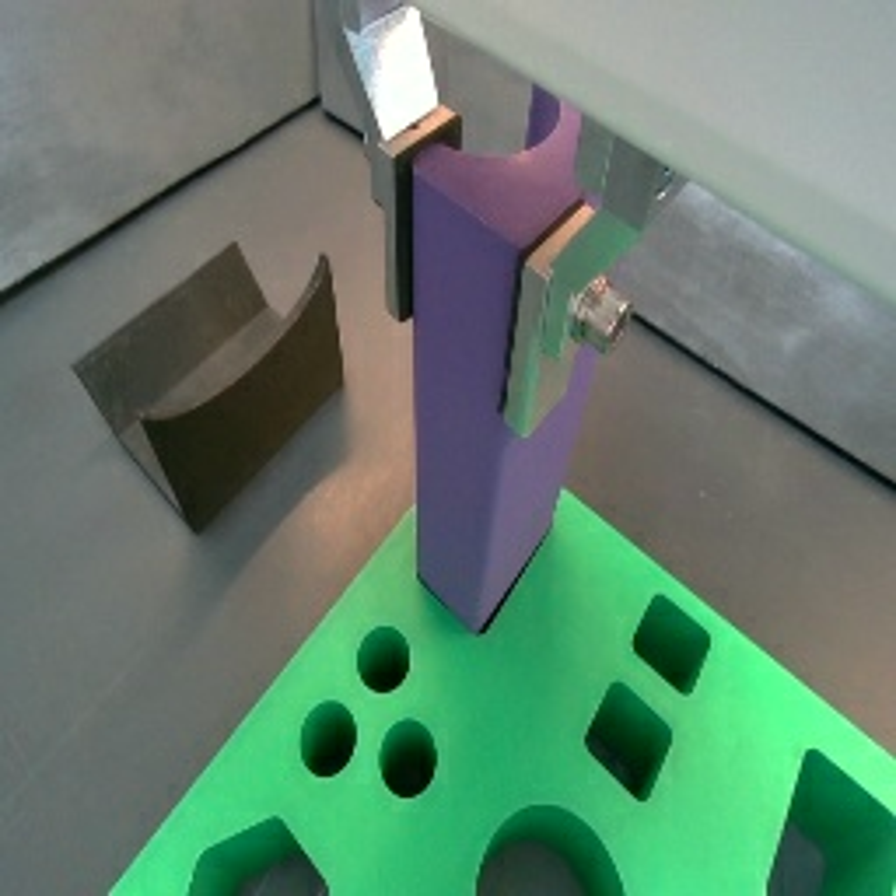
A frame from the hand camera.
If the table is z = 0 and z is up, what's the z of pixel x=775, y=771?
51 mm

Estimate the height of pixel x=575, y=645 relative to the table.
50 mm

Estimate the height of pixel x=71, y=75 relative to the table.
82 mm

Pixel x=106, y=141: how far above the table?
44 mm

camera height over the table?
269 mm

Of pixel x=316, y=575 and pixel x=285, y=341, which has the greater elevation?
pixel x=285, y=341

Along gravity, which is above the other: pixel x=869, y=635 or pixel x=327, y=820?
pixel x=327, y=820

